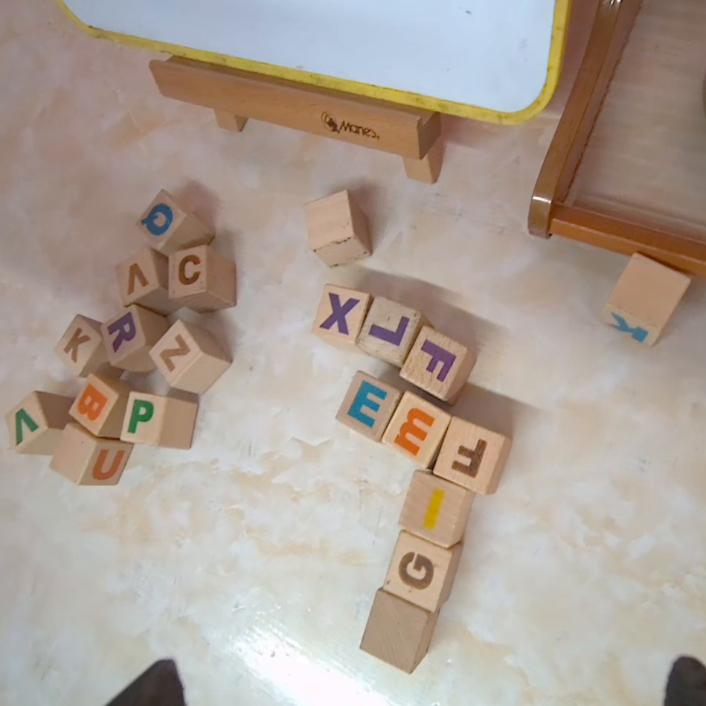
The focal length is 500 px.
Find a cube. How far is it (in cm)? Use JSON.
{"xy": [338, 232], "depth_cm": 29.8}
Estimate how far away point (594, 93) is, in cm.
26.5
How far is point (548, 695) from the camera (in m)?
0.254
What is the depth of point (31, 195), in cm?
40.6
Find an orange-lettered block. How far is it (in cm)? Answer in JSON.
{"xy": [418, 425], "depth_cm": 26.2}
